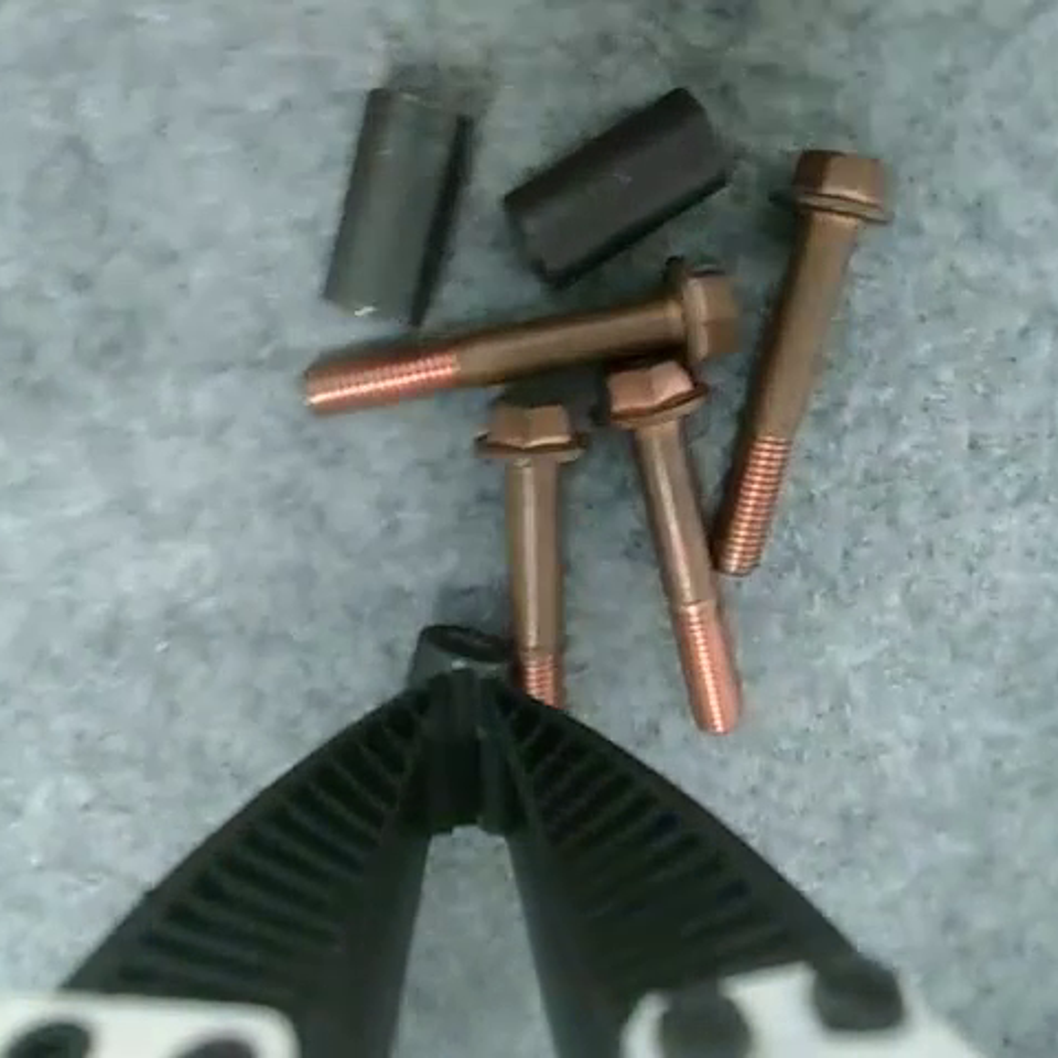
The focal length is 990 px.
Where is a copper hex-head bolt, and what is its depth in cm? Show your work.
Position in the image: (836, 186)
Edge pixels: (759, 558), (850, 154)
Size in the image = sqrt((850 - 759)**2 + (558 - 154)**2) = 414 px
Physical size ~ 7.1 cm
Depth = focal length * physical size / size in the image = 990 * 7.1 / 414 = 17.0 cm
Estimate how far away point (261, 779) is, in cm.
19.4
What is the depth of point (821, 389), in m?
0.186
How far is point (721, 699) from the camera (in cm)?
19.2
